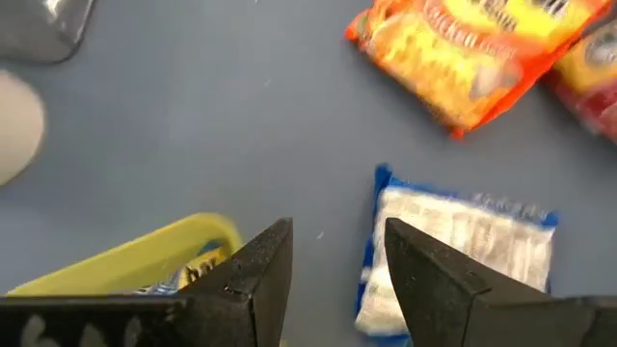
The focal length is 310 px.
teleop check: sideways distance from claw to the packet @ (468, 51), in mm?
99 mm to the right to line up with the packet @ (468, 51).

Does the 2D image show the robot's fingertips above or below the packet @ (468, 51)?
The robot's fingertips appear below the packet @ (468, 51) in the 2D image.

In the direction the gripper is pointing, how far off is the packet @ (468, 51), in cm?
13.7 cm or so.

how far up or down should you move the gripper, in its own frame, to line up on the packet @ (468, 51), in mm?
The up/down move of the end effector in its own frame that lines it up with the packet @ (468, 51) is 64 mm up.

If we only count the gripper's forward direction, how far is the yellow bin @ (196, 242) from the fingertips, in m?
Roughly 0.093 m.

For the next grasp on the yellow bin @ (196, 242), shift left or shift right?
Left!

